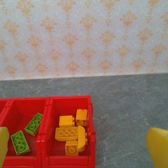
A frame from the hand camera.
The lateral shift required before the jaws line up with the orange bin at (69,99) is 24mm left.
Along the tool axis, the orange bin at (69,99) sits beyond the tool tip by 273mm.
